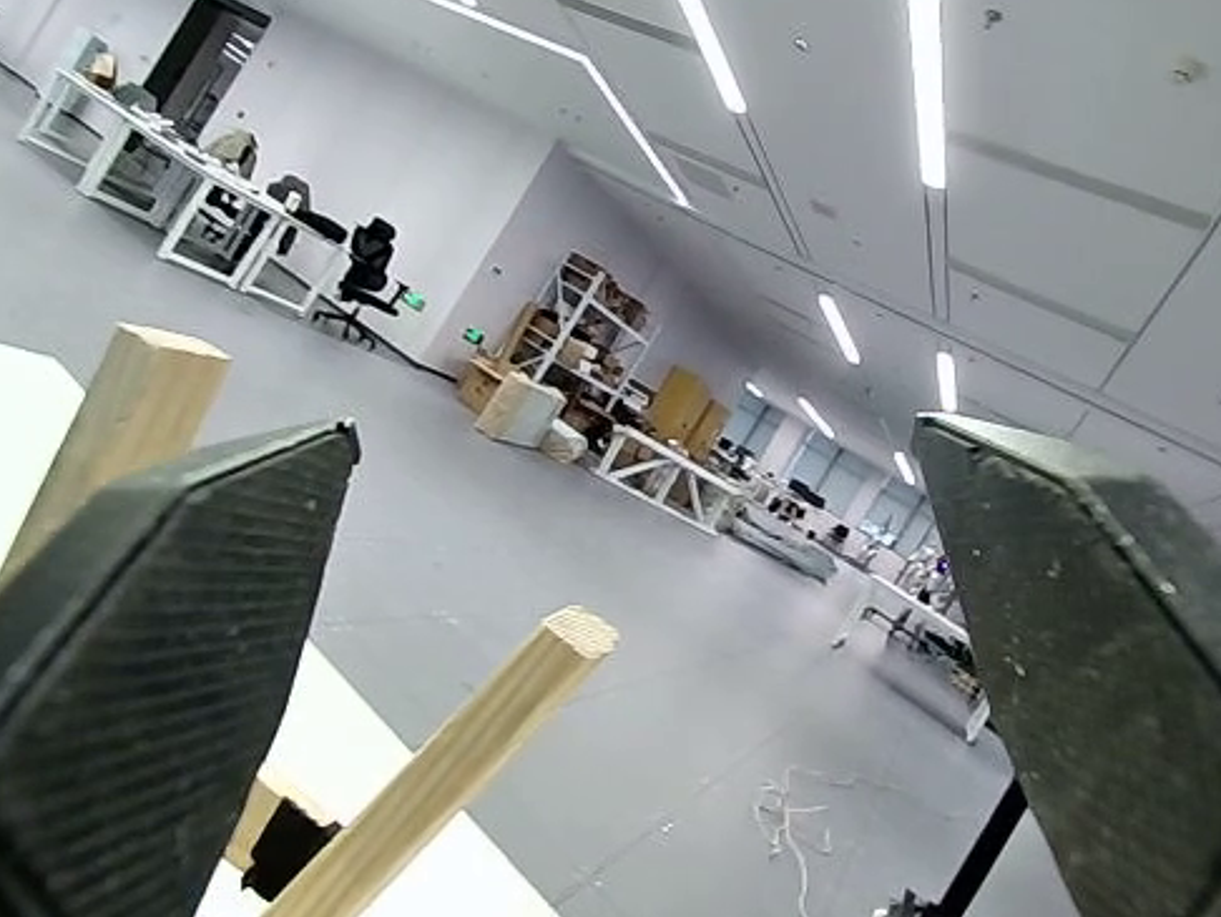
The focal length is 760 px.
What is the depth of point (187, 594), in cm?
6.4
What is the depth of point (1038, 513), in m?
0.071
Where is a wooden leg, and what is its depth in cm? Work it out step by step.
Pixel: (468, 752)
Edge pixels: (398, 779), (443, 823)
Span in pixels = √((443 - 398)² + (823 - 779)²) = 63 px
Actual span ≈ 1.7 cm
Depth = focal length · actual span / span in pixels = 760 · 1.7 / 63 = 20.5 cm
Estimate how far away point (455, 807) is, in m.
0.208
